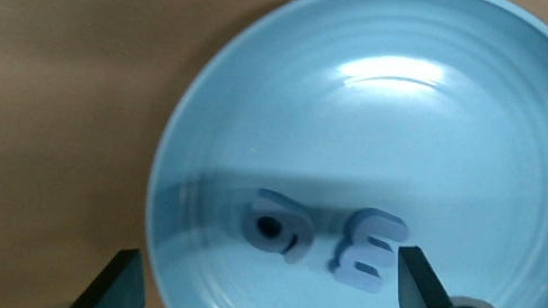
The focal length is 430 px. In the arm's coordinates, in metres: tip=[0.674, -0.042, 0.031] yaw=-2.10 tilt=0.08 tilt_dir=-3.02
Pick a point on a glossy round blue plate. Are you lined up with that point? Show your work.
Glossy round blue plate: pixel (423, 102)
Spot straight below the gripper: (271, 222)
Error right in the picture: about 0.066 m
Error up in the picture: about 0.051 m
Picture right, in the arm's axes = (cos(yaw), sin(yaw)) = (cos(-2.10), sin(-2.10)) = (-0.505, -0.863)
Picture up, in the arm's axes = (-sin(yaw), cos(yaw)) = (0.863, -0.505)
Move = error right * picture right + error up * picture up = 0.066 * (-0.505, -0.863) + 0.051 * (0.863, -0.505) = (0.011, -0.083) m
Goal = tip + move = (0.674, -0.042) + (0.011, -0.083) = (0.685, -0.125) m
Length of the move = sqrt(0.011^2 + (-0.083)^2) = 0.084 m
Lined up (within 0.02 m)? 0.084 >= 0.02, so no
